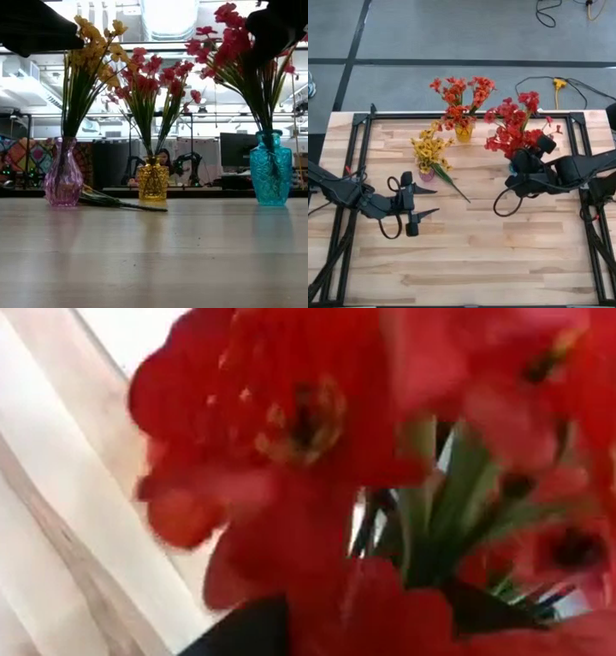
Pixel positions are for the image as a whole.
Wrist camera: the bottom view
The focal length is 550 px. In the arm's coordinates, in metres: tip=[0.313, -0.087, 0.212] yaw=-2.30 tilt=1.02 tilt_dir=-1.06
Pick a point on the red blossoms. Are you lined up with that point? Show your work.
Red blossoms: at (513, 425)
Going straight down, the gripper lands at: (374, 596)
Offset right in the picture ≈ -0.005 m (measured parallel to the ground, though from here the point appears right of the landing spot)
Offset up in the picture ≈ 0.007 m
Picture right, in the arm's axes = (cos(yaw), sin(yaw)) = (cos(-2.30), sin(-2.30)) = (-0.666, -0.746)
Picture up, in the arm's axes = (-sin(yaw), cos(yaw)) = (0.746, -0.666)
Move = offset right × picture right + offset up × picture up = -0.005 × (-0.666, -0.746) + 0.007 × (0.746, -0.666) = (0.009, -0.001) m
Goal = tip + move = (0.313, -0.087) + (0.009, -0.001) = (0.322, -0.088) m
Length of the move = √(0.009² + (-0.001)²) = 0.009 m
Lined up (within 0.02 m)? 0.009 < 0.02, so yes
